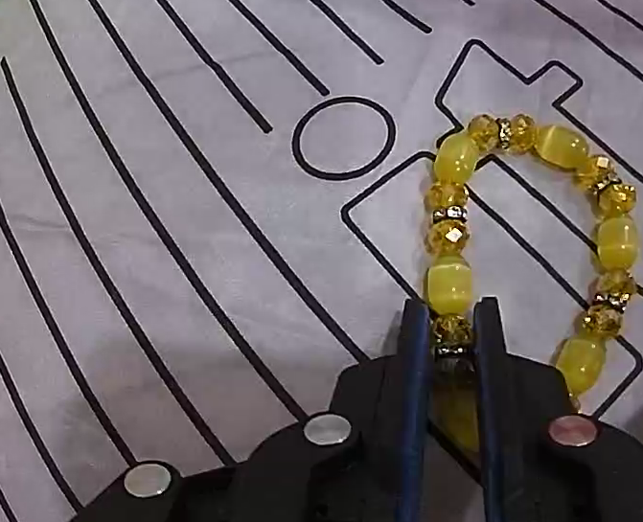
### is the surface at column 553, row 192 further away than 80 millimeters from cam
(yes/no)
yes

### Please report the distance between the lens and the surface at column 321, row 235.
139 millimeters

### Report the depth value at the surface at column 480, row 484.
114 millimeters

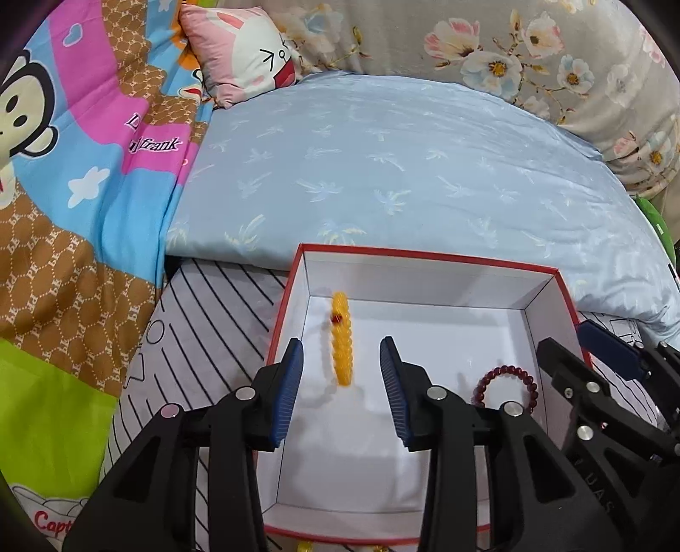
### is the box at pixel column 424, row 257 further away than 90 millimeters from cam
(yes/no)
yes

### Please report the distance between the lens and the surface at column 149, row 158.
262 millimeters

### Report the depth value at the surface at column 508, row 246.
232 millimeters

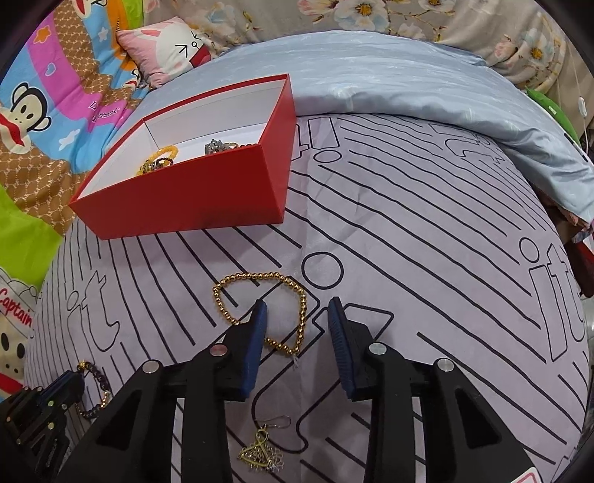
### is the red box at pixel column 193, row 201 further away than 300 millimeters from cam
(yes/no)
no

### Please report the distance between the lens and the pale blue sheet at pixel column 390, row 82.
249 millimeters

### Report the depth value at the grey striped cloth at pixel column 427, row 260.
131 millimeters

